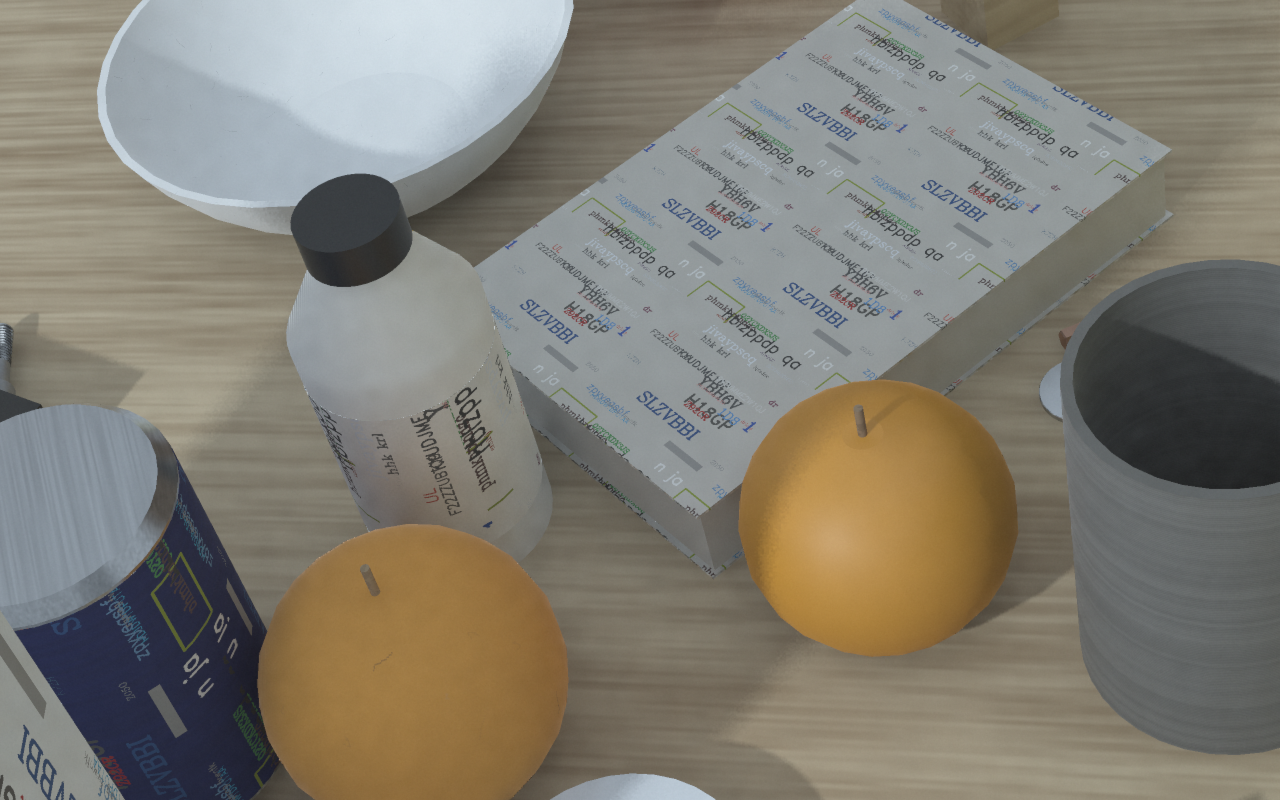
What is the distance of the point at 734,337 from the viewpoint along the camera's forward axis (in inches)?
26.88

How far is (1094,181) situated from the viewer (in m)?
0.698

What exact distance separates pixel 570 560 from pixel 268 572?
0.095m

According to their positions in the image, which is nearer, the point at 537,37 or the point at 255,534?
the point at 255,534

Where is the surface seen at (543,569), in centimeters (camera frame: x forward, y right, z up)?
(67.4, -2.9, -5.0)

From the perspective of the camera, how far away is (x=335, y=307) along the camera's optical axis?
0.607 metres

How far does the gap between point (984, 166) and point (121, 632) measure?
0.307 m

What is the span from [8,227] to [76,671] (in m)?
0.304

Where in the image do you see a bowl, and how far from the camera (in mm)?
(322,96), 839 mm

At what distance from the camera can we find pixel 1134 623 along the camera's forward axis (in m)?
0.564

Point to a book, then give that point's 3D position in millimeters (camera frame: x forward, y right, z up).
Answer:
(809,255), at (700, 52, 45)

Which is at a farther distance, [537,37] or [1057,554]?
[537,37]

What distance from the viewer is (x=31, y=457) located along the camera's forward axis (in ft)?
1.928

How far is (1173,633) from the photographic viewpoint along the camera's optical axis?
55.7cm

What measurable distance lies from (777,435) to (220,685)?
162 millimetres

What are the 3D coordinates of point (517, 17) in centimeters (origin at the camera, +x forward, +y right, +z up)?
(81.7, -4.4, 13.8)

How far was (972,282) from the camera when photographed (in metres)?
0.679

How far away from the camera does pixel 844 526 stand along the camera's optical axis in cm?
58.4

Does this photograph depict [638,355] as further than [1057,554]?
Yes
